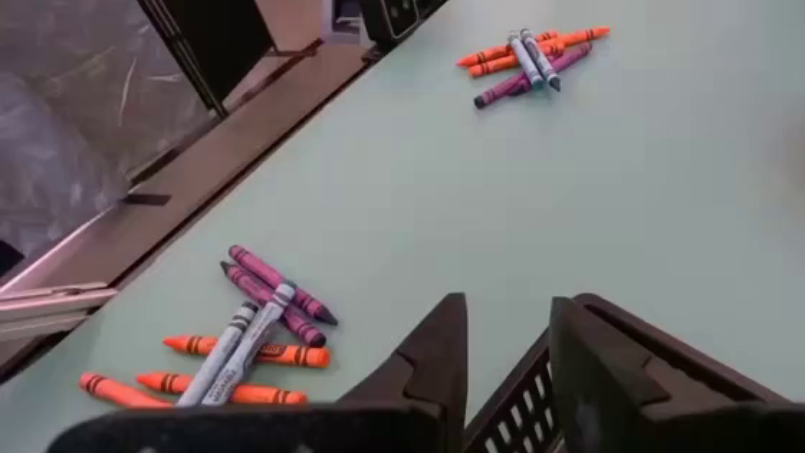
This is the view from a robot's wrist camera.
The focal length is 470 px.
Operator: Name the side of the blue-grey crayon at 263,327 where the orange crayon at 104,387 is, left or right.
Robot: left
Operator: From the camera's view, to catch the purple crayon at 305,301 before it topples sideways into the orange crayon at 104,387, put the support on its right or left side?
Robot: left
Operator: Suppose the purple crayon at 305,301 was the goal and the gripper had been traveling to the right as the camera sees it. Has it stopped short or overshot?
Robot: overshot
